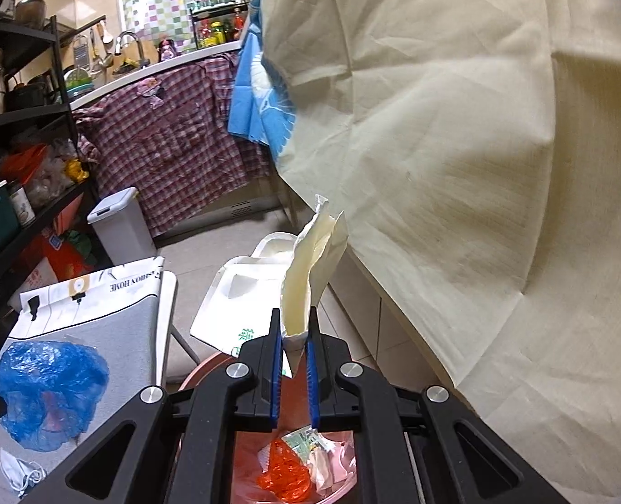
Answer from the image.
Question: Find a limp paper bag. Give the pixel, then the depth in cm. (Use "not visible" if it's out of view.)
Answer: (x=310, y=270), 11.5 centimetres

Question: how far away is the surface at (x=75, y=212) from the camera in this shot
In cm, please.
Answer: 85.5 centimetres

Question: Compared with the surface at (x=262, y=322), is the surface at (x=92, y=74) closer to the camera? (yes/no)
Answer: no

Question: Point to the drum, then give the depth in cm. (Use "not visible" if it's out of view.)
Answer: not visible

